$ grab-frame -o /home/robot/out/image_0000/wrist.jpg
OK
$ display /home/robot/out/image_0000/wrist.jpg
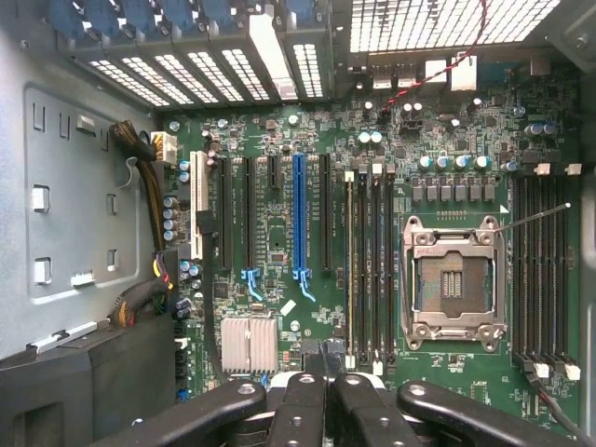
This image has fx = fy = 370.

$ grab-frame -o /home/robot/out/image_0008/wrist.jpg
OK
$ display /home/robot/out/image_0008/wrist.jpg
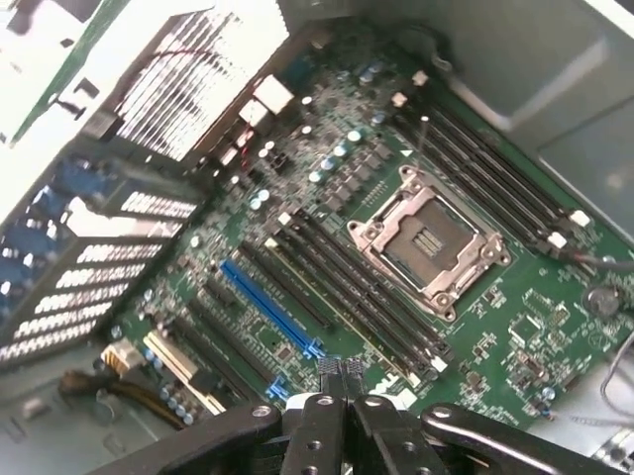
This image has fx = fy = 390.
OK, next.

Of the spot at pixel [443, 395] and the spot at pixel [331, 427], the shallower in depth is the spot at pixel [331, 427].
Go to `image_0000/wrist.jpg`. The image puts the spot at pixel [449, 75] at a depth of 252 millimeters.
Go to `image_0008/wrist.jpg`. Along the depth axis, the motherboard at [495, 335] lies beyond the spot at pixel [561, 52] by 98 millimeters.
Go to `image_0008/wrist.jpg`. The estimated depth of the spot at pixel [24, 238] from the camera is 190 millimeters.
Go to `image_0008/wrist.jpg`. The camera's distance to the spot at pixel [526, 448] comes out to 84 millimeters.
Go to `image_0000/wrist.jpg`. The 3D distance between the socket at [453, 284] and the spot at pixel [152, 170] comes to 248 millimeters.
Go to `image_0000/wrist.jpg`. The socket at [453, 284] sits 277 millimeters from the camera.
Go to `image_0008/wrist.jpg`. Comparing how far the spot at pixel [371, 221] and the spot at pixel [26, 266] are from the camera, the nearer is the spot at pixel [26, 266].
